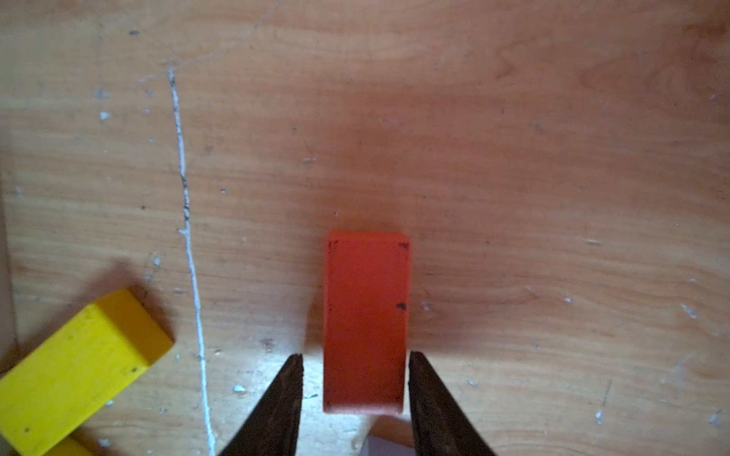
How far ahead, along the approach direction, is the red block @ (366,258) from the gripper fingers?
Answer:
1.0cm.
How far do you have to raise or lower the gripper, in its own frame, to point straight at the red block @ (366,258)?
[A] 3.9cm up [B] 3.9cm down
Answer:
[A]
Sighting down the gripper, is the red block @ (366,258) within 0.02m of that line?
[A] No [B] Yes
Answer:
[A]
